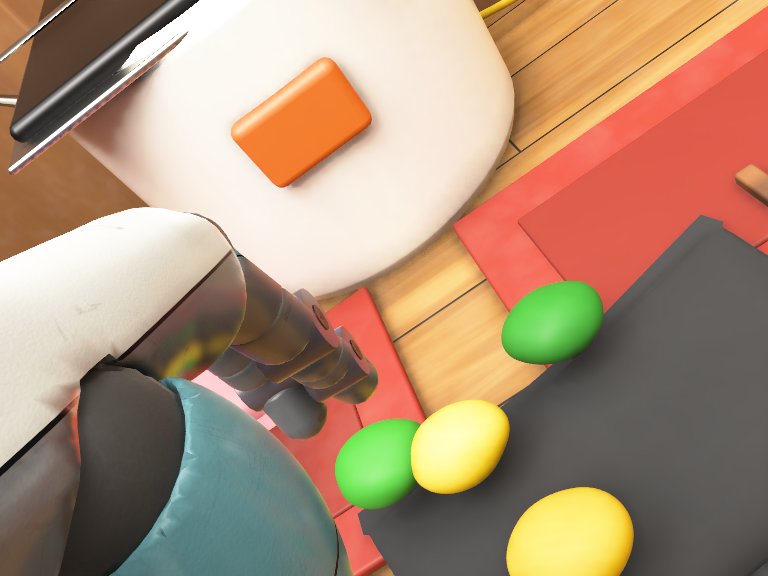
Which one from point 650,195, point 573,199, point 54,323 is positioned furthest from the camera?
point 573,199

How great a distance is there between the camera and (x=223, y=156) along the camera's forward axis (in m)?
0.565

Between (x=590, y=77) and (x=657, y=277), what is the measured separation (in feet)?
0.935

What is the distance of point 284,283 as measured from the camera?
69.5 cm

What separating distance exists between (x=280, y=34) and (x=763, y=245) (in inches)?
14.69

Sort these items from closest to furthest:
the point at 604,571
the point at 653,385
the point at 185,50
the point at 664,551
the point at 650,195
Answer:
the point at 604,571 < the point at 664,551 < the point at 653,385 < the point at 185,50 < the point at 650,195

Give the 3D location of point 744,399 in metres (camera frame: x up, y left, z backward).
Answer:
(-0.064, -0.206, -0.398)

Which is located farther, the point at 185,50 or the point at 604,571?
the point at 185,50

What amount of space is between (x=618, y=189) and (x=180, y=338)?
0.516m

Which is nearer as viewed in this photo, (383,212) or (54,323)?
(54,323)

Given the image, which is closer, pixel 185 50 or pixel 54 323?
pixel 54 323

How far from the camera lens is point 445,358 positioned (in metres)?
0.584

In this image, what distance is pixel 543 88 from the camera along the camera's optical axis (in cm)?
72.9

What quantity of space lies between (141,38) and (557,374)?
1.248 ft

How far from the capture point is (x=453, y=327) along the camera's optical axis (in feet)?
1.968

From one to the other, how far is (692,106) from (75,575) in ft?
1.996

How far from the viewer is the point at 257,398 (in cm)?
24.7

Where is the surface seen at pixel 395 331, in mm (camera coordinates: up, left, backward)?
(-40, -10, -633)

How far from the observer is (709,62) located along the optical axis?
23.93 inches

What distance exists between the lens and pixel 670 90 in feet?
2.010

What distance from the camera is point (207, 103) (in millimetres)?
529

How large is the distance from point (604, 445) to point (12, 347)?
0.392m

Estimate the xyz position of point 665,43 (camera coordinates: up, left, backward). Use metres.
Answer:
(0.236, -0.272, -0.672)
